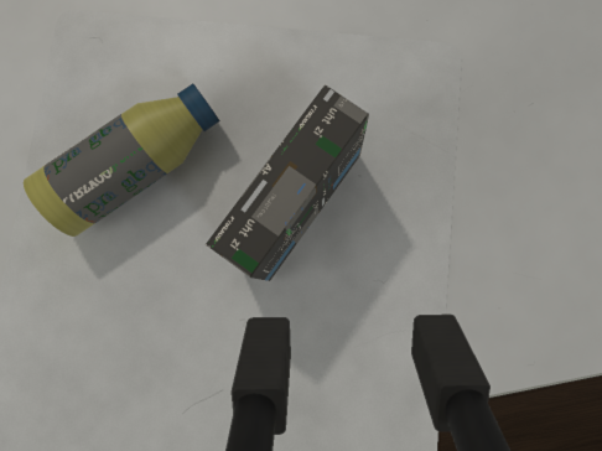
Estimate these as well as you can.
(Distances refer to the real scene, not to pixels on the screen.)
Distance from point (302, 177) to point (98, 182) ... 0.134 m
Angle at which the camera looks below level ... 81°
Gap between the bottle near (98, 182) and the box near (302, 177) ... 0.060 m
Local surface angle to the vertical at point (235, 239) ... 90°
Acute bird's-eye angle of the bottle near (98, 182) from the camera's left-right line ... 36°
